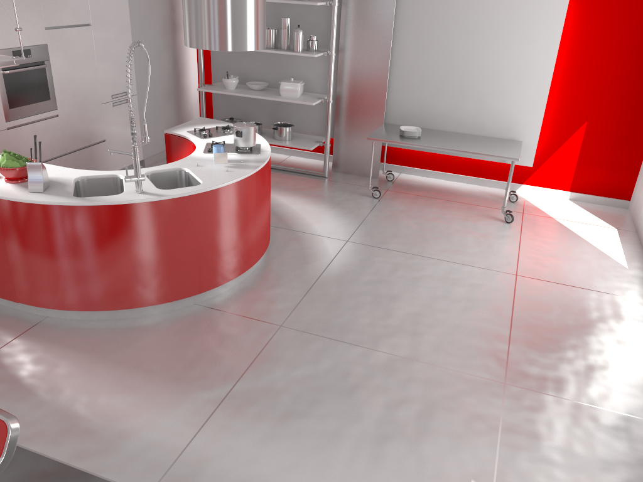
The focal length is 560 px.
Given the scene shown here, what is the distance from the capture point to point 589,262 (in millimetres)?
4972

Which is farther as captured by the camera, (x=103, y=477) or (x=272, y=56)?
(x=272, y=56)

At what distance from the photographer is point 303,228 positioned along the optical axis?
5.35 metres

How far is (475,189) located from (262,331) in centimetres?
378

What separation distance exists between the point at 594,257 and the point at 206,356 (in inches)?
143

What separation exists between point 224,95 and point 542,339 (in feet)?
16.3

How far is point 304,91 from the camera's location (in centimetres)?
672

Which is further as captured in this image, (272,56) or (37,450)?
(272,56)

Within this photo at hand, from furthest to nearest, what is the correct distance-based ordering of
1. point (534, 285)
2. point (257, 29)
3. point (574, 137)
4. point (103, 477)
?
1. point (574, 137)
2. point (534, 285)
3. point (257, 29)
4. point (103, 477)

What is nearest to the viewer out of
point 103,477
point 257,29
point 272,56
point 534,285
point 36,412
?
point 103,477

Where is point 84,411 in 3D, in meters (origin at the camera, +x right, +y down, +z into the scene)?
(-1.29, 0.93, 3.03)

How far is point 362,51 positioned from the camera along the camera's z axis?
20.4 ft

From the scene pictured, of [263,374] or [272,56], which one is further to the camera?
[272,56]

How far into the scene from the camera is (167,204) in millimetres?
3589

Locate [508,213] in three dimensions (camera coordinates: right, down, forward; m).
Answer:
(2.01, -0.30, 5.96)

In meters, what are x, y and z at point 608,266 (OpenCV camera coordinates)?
(2.53, 0.22, 4.92)

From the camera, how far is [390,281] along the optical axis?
4492 millimetres

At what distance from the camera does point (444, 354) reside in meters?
3.65

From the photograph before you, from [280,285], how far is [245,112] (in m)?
3.46

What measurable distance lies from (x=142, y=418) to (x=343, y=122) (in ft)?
14.8

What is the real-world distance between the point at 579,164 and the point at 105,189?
501 centimetres

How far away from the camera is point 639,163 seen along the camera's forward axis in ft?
19.8

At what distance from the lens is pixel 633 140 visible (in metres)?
5.96
